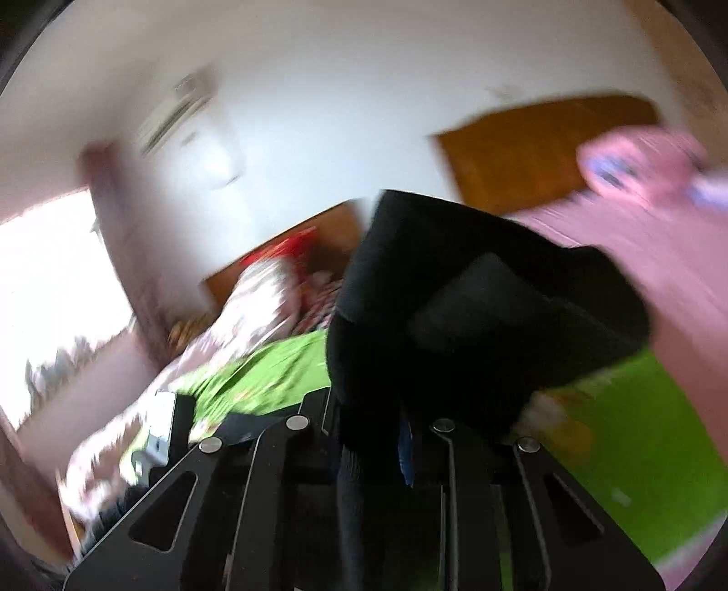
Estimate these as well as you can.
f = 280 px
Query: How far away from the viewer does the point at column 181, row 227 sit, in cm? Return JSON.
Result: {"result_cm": 205.4}
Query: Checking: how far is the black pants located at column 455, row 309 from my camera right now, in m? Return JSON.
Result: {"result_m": 0.094}
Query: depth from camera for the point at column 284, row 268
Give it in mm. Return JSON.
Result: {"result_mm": 1550}
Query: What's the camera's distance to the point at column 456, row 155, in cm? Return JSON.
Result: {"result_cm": 134.0}
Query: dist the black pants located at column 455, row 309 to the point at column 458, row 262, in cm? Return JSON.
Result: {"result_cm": 1.6}
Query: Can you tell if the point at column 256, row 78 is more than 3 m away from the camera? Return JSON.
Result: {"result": false}
